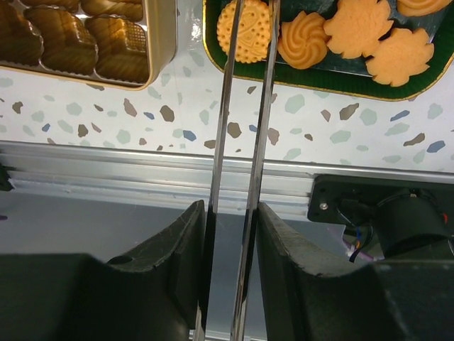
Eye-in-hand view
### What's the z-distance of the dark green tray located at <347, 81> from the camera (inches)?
9.0

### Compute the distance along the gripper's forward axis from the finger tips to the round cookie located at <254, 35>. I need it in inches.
5.3

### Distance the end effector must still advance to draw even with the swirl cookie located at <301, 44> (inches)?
5.0

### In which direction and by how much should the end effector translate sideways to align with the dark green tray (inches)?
right 3.8

